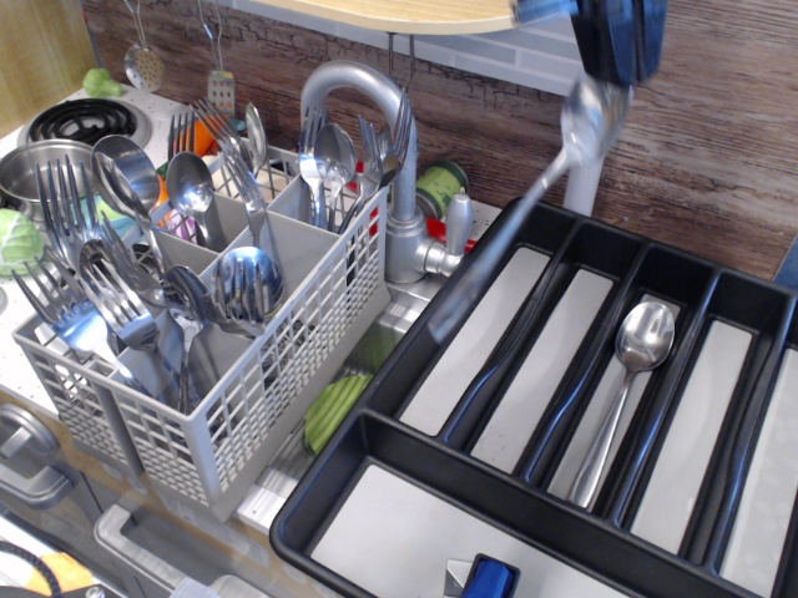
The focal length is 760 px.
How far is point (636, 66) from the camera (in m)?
0.354
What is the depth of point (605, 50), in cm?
33.5
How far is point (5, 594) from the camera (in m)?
0.251
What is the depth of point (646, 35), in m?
0.340
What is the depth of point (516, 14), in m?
0.329
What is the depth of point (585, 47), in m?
0.355
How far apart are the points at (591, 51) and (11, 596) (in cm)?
32.4
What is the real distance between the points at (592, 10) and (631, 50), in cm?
3.6
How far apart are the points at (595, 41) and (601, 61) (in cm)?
1.0
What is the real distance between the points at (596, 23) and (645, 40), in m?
0.029
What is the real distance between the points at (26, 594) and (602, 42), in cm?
31.1
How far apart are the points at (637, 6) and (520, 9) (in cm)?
5.7
